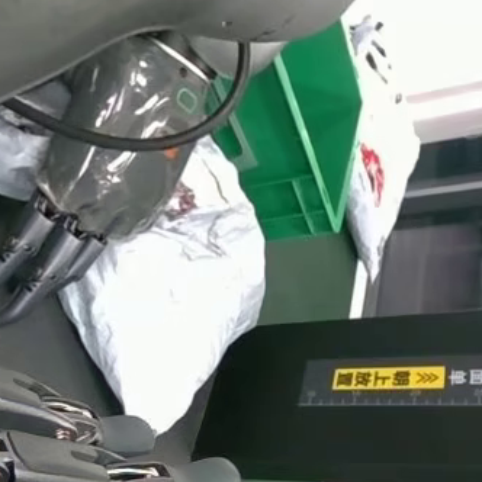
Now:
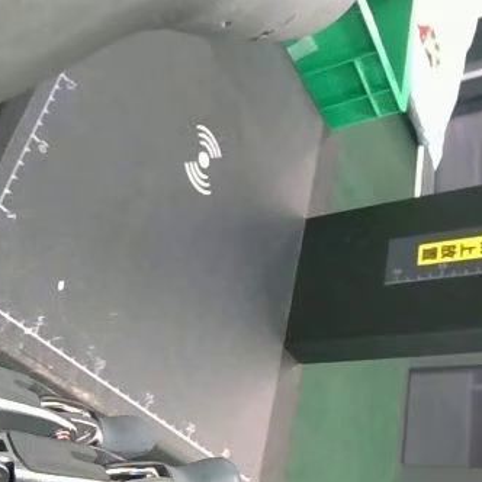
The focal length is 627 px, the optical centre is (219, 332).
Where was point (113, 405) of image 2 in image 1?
out of view
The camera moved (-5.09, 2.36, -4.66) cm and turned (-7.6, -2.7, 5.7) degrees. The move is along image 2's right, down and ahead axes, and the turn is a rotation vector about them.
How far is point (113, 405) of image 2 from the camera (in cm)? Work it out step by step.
Match in image 1: out of view, so can't triangulate
Estimated depth ≈ 32.0 cm
